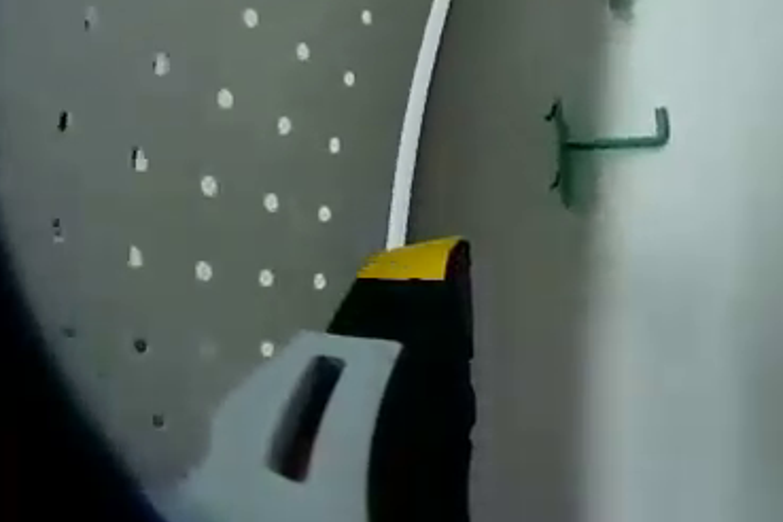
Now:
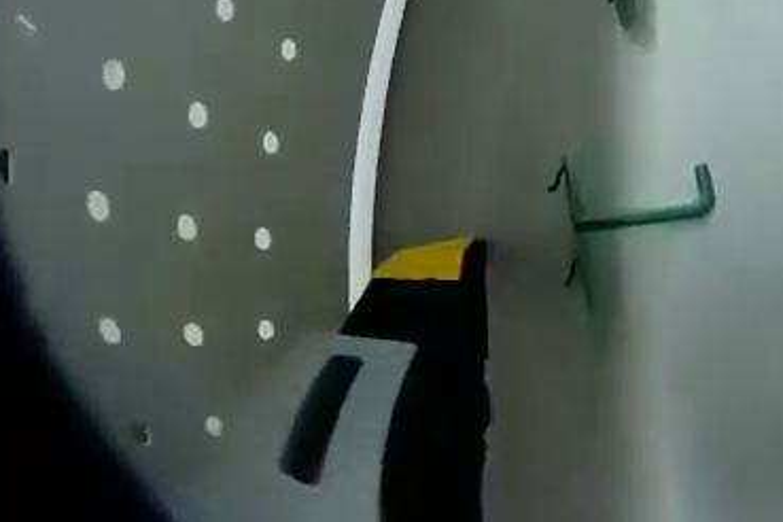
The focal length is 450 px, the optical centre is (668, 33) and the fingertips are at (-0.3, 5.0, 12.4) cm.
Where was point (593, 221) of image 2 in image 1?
[576, 143]
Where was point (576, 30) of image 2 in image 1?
[573, 9]
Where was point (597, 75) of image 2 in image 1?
[588, 41]
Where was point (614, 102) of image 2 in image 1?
[599, 61]
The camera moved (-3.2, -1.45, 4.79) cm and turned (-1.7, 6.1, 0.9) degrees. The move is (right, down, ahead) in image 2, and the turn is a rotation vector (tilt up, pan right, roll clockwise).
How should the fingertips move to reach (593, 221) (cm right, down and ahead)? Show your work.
In image 1: (576, 143)
Lens distortion: too large to triangulate
Depth ≈ 12.2 cm
Right of the camera ≈ -2.2 cm
Down from the camera ≈ 5.5 cm
Offset = (right, down, depth) − fingertips = (-2.2, 5.5, 12.2) − (-0.3, 5.0, 12.4) = (-1.9, 0.5, -0.2) cm
Is that point where the fingertips would close? yes
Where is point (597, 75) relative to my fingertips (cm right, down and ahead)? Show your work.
In image 1: (588, 41)
Lens distortion: small
Corrected for the turn = (588, 41) rotated by (1.7, -6.1, -0.9) degrees = (537, 29)
Shift in x = 537 − 597 = -60 px
Pixels from centre = 537 − 668 = -131 px
Depth = (focal length × move right − pixels from centre × move ahead) / shift = (450 × (-3.2) − (-131) × 4.79) / (-60) = (-1440 − (-627.49)) / (-60) = -812.51 / (-60) = 13.5 cm
Right of the camera = (x − centre x) × depth / focal length = (597 − 668) × 13.5 / 450 = -2.1 cm
Down from the camera = (y − centre y) × depth / focal length = (75 − 33) × 13.5 / 450 = 1.3 cm
Offset = (right, down, depth) − fingertips = (-2.1, 1.3, 13.5) − (-0.3, 5.0, 12.4) = (-1.8, -3.7, 1.1) cm
Is that point where the fingertips would close? no
